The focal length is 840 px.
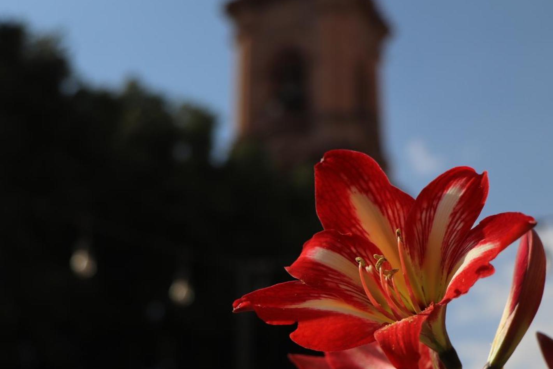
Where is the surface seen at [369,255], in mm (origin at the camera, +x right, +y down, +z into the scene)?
(54, 41, 490)

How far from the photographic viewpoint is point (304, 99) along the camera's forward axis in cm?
2673

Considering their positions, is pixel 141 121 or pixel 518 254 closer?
pixel 518 254

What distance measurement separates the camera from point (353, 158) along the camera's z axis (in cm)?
48

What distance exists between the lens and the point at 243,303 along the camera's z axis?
0.44 m

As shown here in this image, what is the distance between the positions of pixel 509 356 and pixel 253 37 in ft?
89.5

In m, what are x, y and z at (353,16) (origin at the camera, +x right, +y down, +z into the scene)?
(2.48, -5.36, 27.16)

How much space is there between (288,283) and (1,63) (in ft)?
49.3

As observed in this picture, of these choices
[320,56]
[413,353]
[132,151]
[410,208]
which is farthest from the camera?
[320,56]

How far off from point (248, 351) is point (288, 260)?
103 inches

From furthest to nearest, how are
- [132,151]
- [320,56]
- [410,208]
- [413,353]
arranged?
[320,56], [132,151], [410,208], [413,353]

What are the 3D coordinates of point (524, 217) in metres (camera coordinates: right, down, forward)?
(0.12, 0.02, 0.40)

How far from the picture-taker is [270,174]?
18.2 meters

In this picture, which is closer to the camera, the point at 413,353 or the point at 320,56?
the point at 413,353

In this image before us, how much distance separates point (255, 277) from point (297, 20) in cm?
1539

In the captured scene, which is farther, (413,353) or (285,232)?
(285,232)

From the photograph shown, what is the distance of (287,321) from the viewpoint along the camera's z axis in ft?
1.52

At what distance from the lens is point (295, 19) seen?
88.4 feet

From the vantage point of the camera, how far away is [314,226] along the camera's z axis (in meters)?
16.8

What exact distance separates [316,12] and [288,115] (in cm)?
337

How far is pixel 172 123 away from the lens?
57.0 ft

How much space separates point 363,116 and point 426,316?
26.5 meters

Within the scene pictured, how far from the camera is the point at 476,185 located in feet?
1.49
